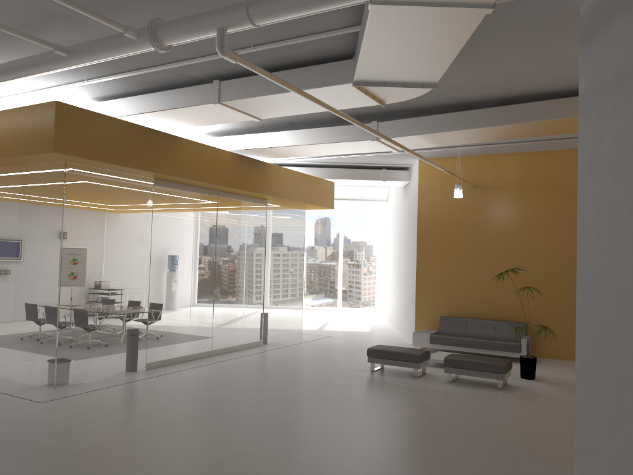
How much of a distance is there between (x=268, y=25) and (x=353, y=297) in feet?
53.1

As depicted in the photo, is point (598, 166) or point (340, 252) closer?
point (598, 166)

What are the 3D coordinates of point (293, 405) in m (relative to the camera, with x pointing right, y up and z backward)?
(-0.30, -2.26, -7.40)

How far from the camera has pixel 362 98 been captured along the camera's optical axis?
7185 millimetres

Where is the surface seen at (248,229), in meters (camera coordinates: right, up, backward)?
(-1.48, 0.18, -11.85)

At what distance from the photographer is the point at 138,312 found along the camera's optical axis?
9.20m

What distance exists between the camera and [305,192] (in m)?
13.0

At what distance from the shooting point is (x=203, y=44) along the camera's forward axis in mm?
6563

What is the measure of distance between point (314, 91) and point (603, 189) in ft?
11.9

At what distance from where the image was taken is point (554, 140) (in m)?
10.9

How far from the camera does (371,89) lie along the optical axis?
681 centimetres

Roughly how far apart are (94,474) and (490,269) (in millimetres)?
9699

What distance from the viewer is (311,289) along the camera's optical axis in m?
21.3

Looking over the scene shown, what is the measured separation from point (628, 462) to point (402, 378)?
16.9ft

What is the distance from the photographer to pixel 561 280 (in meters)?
11.7

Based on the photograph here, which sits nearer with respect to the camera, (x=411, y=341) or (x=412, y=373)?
(x=412, y=373)

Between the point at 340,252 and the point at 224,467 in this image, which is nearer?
the point at 224,467

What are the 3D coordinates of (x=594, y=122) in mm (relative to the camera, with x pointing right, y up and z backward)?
(2531, 1045, -4994)

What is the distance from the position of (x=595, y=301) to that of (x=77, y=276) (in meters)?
6.88

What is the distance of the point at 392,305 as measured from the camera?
16.9 metres

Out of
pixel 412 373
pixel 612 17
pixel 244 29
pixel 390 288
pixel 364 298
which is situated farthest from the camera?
pixel 364 298

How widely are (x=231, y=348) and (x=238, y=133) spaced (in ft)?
14.6

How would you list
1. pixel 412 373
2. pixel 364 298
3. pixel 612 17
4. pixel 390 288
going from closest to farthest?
pixel 612 17
pixel 412 373
pixel 390 288
pixel 364 298
